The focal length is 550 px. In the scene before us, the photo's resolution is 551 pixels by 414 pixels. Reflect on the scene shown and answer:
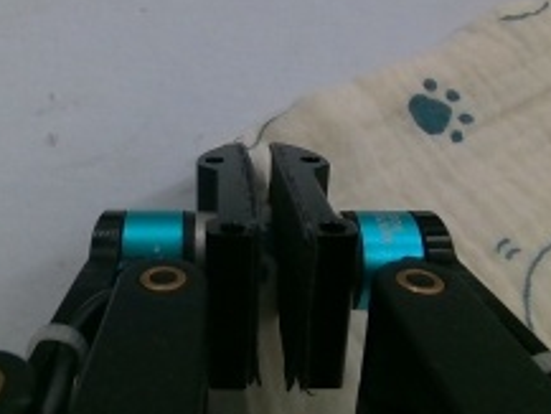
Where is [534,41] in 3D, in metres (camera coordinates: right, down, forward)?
(0.071, -0.046, 0.159)

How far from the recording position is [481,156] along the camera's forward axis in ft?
0.449

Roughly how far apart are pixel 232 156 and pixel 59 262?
4.1 cm

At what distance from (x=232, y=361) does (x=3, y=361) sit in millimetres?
34

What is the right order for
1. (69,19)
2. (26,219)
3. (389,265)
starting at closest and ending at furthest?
(389,265) < (26,219) < (69,19)

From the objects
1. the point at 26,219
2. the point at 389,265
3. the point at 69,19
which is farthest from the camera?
the point at 69,19

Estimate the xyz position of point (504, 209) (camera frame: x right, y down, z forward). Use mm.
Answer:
(50, 0, 131)

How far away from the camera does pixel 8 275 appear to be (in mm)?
103

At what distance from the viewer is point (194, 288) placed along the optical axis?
68 millimetres

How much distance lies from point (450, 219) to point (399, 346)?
0.216 feet

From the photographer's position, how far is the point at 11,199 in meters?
0.110

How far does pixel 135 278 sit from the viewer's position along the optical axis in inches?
2.70

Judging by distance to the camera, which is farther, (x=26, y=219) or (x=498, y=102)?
(x=498, y=102)

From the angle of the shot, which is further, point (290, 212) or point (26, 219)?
point (26, 219)

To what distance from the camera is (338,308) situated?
80 millimetres

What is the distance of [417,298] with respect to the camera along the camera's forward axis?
7.1 centimetres

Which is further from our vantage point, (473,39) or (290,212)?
(473,39)

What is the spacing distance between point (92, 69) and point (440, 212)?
0.088 meters

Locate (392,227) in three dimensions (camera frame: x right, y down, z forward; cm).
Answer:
(1.7, 0.3, 8.4)

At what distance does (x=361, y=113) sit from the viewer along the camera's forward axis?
0.450 ft

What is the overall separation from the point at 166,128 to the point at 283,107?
29 millimetres

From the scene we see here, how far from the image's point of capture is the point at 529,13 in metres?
0.165
